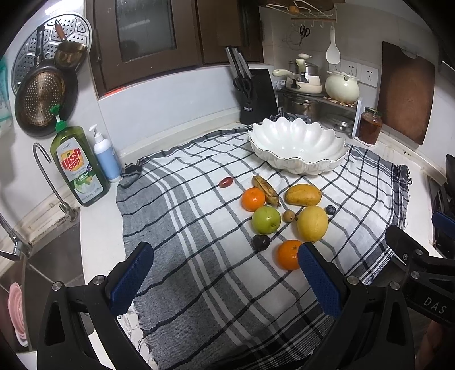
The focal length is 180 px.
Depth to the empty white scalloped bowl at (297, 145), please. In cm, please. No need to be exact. 51 centimetres.
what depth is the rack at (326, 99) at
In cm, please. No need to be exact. 56 centimetres.
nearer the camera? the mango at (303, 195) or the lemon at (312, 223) The lemon.
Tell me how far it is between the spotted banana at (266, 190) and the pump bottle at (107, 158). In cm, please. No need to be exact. 43 centimetres.
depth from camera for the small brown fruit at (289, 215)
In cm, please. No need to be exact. 30 centimetres.
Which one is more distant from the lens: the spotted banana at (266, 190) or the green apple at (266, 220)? The spotted banana.
